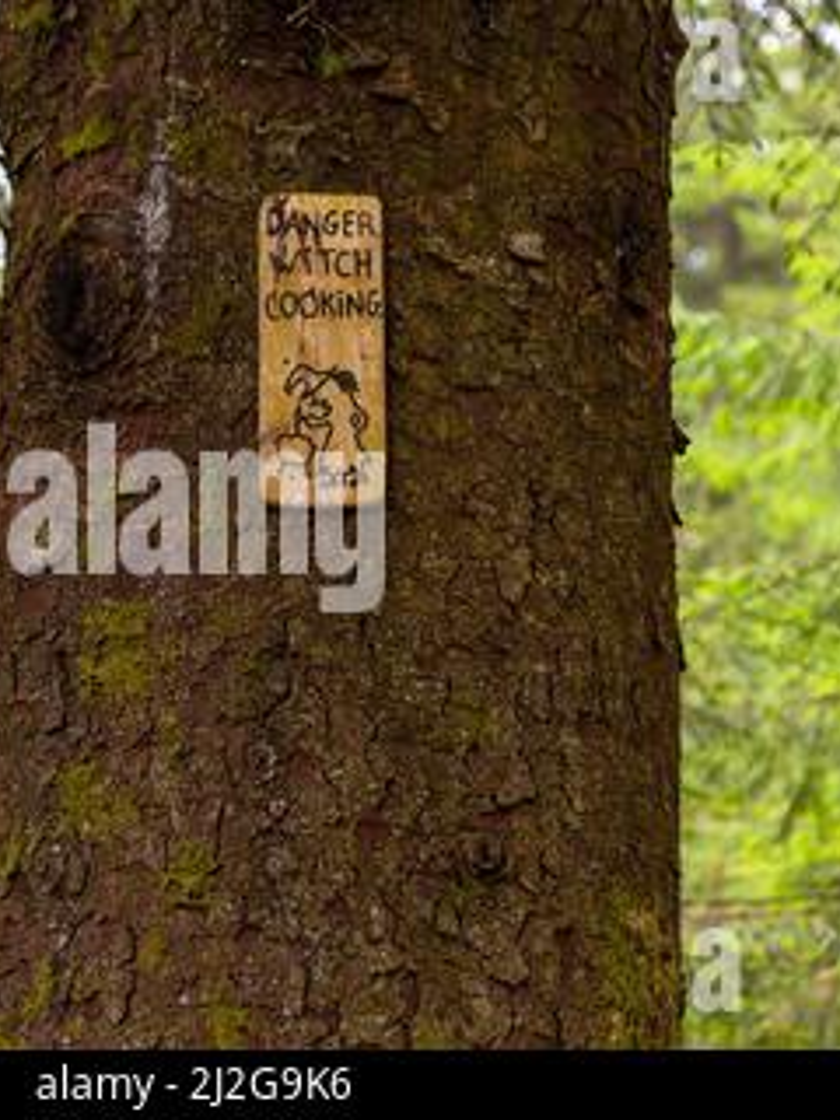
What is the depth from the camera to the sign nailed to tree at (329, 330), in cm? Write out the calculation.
Edges: (347, 193), (347, 470)
Real size across the view ~ 21.8 cm
Size in pixels = 470 - 193 = 277 px
Focal length ~ 4530 px
Distance from the camera = focal length * real size / size in pixels = 4530 * 21.8 / 277 = 356.5 cm
